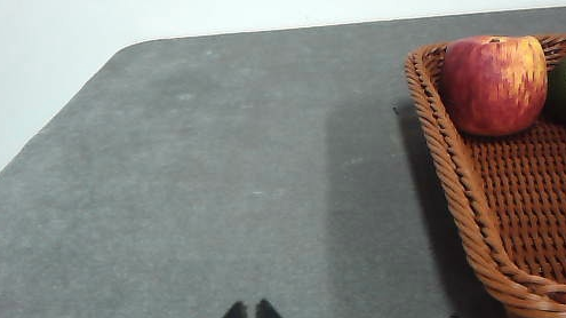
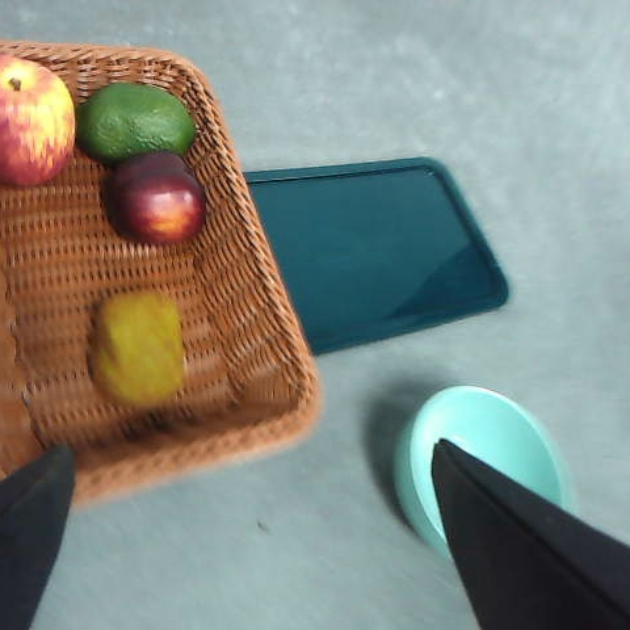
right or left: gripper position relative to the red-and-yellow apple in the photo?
right
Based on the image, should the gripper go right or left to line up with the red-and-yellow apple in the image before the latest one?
right
